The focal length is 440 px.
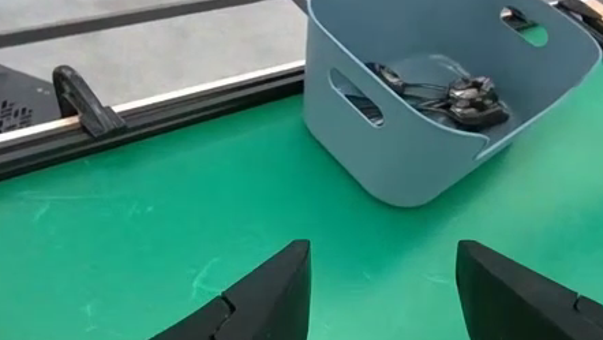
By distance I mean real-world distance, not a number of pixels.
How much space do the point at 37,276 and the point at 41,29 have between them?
1.647m

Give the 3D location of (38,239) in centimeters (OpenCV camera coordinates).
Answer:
(-17.3, 4.6, 30.7)

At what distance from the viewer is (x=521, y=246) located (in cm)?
37.9

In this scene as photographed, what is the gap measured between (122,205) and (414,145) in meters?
0.215

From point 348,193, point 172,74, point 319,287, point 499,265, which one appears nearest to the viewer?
point 499,265

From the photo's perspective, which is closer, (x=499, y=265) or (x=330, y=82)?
(x=499, y=265)

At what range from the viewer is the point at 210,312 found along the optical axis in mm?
70

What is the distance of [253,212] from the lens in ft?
1.149

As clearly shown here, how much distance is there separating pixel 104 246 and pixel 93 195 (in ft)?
0.143

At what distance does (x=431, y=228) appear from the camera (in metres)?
0.373

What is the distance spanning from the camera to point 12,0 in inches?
67.86

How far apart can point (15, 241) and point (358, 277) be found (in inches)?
9.17

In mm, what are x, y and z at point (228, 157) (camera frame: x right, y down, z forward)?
(-60, -10, 380)

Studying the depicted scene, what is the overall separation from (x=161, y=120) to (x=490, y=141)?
1.044 feet

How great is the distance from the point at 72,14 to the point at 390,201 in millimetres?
1755

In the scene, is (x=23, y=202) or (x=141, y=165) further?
(x=141, y=165)

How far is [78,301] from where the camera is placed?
0.939 feet

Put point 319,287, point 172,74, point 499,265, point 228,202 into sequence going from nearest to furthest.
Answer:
1. point 499,265
2. point 319,287
3. point 228,202
4. point 172,74

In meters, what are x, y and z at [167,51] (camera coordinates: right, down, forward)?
(-0.490, -0.437, 1.698)

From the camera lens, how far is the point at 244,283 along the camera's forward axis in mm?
81

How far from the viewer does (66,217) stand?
320 millimetres

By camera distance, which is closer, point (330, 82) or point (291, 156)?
point (330, 82)

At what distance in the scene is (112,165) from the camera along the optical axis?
1.160ft
